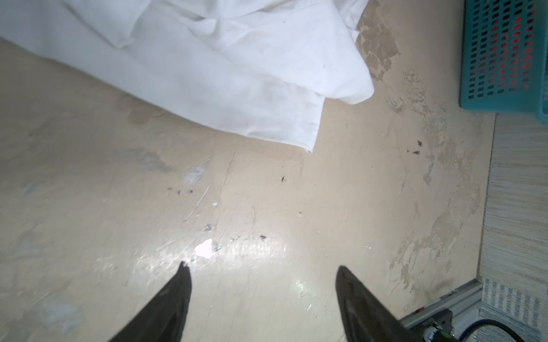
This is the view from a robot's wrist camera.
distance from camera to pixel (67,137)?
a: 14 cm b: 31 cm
a: 14 cm
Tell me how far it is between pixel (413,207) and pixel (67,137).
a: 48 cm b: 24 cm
a: 48 cm
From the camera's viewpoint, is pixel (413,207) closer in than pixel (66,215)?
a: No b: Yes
a: No
